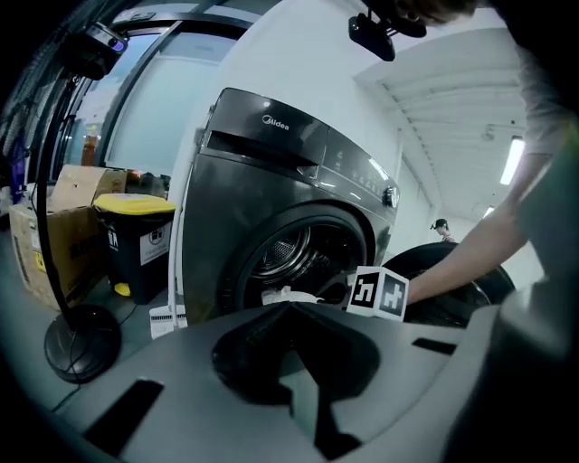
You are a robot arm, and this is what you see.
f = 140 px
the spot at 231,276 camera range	9in.
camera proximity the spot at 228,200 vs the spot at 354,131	The spot at 228,200.
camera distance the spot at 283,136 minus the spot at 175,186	-19in.
